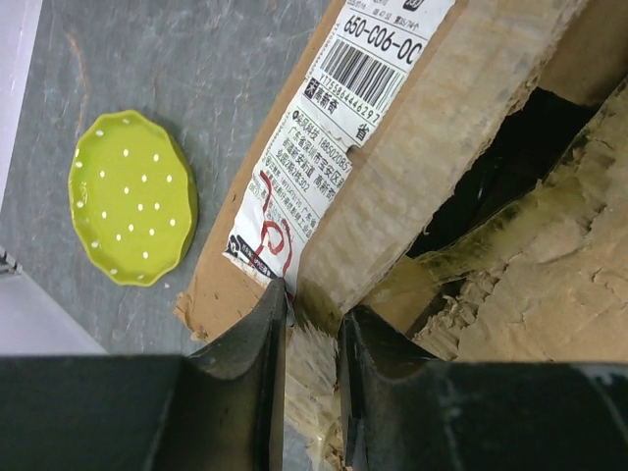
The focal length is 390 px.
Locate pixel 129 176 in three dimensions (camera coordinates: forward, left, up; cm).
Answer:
(44.1, 22.0, 7.1)

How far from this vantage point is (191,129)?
1.332 ft

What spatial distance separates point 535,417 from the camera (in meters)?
0.031

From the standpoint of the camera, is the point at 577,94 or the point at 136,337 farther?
the point at 136,337

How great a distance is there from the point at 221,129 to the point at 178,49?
0.328ft

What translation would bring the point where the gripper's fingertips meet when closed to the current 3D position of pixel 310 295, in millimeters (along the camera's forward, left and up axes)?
(-26, 1, 0)

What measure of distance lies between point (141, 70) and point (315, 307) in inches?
16.40

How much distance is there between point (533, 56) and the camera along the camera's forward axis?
0.261 feet

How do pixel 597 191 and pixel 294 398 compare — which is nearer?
pixel 597 191

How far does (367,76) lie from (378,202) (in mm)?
40

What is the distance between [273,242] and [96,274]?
458 mm

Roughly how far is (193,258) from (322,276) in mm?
341

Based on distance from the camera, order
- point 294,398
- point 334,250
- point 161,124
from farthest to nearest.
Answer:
point 161,124 → point 294,398 → point 334,250

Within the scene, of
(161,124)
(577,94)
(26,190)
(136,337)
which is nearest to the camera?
(577,94)

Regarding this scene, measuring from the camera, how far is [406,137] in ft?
0.330

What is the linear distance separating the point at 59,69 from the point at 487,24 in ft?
1.847

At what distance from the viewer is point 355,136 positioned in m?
0.114

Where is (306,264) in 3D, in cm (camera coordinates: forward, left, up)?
(12.5, 0.4, -0.9)

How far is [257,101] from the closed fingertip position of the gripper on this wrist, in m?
0.272

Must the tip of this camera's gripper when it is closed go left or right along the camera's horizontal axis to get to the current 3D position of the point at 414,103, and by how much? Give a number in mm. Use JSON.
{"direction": "right", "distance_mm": 26}

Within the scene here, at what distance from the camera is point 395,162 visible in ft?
0.336

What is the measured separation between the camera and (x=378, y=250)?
4.07 inches

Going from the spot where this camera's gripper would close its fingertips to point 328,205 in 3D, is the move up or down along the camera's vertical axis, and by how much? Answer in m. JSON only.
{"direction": "up", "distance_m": 0.028}

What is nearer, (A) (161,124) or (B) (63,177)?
(A) (161,124)

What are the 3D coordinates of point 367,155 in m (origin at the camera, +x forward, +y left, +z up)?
(0.109, -0.013, 0.023)

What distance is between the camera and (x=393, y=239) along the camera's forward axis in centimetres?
10.0

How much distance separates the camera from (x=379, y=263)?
0.337ft
